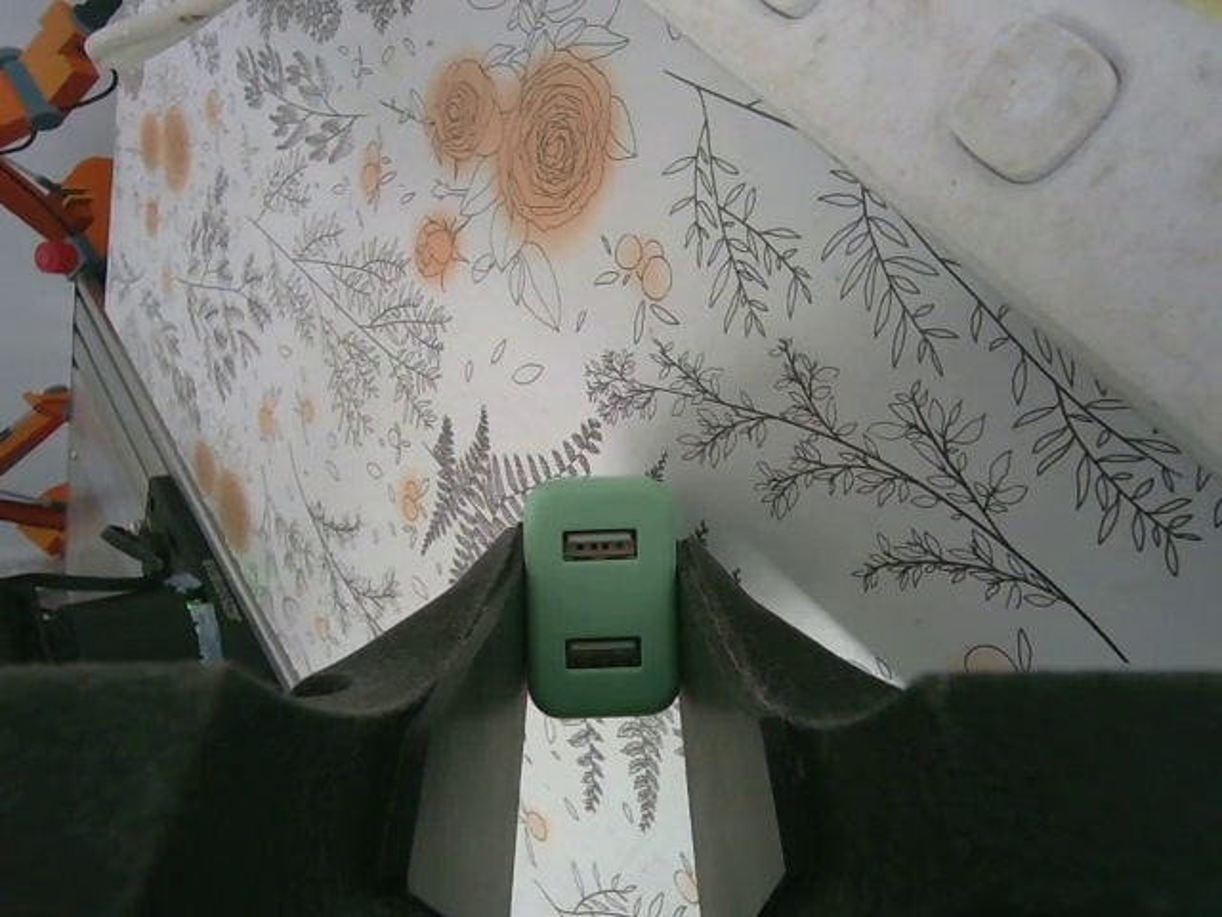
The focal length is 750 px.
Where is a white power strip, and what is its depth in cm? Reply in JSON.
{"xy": [1041, 132], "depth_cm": 8.7}
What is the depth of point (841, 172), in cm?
13.6
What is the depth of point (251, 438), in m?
0.339
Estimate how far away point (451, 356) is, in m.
0.225
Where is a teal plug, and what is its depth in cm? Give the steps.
Pixel: (596, 533)
Edge pixels: (599, 478), (602, 714)
Apparent size = sqrt((602 - 599)^2 + (714 - 478)^2) = 236 px
Actual size ≈ 3.9 cm
Distance from the camera = focal length * actual size / apparent size = 750 * 3.9 / 236 = 12.4 cm
